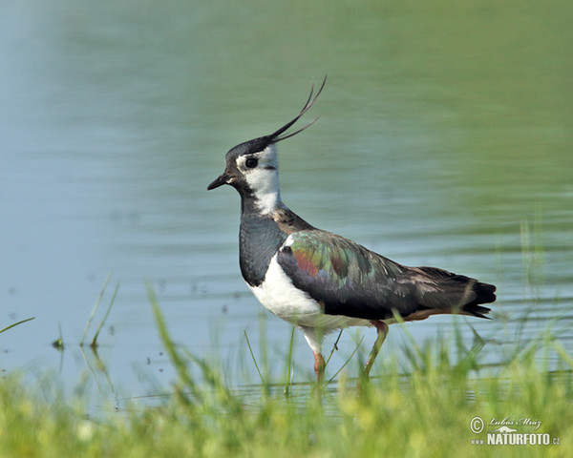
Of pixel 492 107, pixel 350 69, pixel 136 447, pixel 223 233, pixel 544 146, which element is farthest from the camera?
pixel 350 69

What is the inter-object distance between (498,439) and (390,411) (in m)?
0.74

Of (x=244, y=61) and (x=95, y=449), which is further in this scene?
(x=244, y=61)

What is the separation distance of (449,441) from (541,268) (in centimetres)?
612

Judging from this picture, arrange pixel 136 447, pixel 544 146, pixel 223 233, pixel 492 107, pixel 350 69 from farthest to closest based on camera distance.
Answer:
pixel 350 69
pixel 492 107
pixel 544 146
pixel 223 233
pixel 136 447

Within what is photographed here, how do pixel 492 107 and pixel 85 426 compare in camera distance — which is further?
pixel 492 107

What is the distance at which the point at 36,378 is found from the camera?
12.1 meters

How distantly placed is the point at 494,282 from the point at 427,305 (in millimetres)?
3922

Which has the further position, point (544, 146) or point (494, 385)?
point (544, 146)

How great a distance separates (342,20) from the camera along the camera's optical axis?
148 feet

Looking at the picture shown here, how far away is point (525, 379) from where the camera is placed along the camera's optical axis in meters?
9.67

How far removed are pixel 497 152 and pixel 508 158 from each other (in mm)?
742

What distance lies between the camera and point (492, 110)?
97.9 feet

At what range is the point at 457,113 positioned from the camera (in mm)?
29562

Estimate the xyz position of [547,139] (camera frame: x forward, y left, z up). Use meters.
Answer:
(25.83, -2.81, 0.96)

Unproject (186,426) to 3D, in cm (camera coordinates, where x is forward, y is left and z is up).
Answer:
(952, 40, -79)

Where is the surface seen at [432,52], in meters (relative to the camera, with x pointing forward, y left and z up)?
(38.41, -2.33, 2.82)

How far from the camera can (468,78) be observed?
33.9 meters

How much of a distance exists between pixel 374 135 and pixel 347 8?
2036 centimetres

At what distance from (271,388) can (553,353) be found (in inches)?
106

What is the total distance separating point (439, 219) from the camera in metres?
20.0

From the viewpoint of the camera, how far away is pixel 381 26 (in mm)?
44000

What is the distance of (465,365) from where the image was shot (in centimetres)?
1017
